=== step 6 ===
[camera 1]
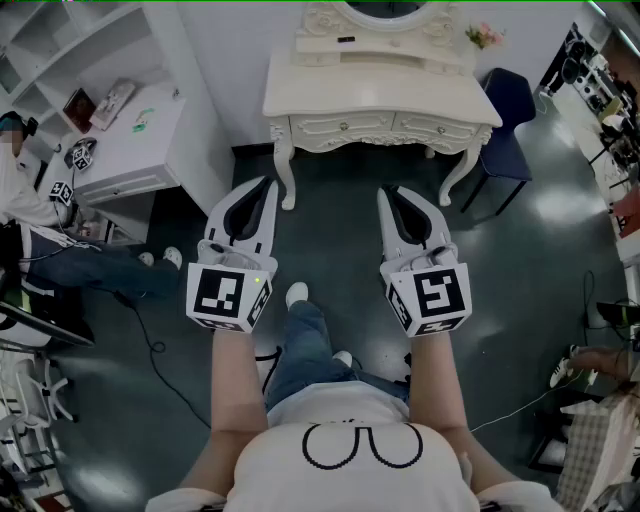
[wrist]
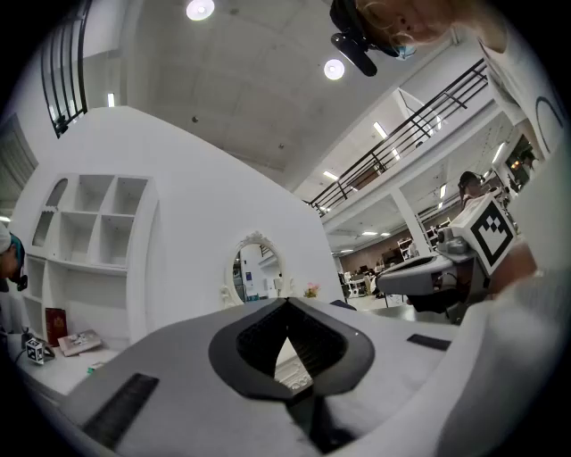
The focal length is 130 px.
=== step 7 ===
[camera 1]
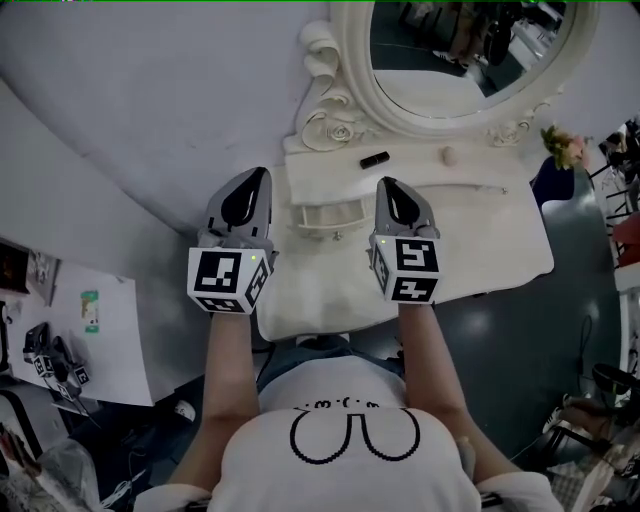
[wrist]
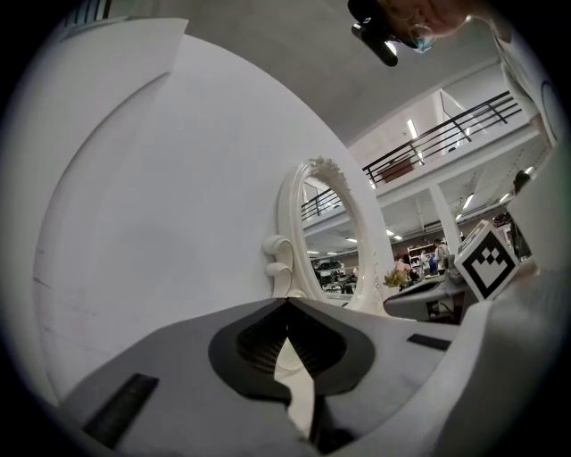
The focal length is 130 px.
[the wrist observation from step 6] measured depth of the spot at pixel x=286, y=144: 15 ft
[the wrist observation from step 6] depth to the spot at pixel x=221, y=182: 4 ft
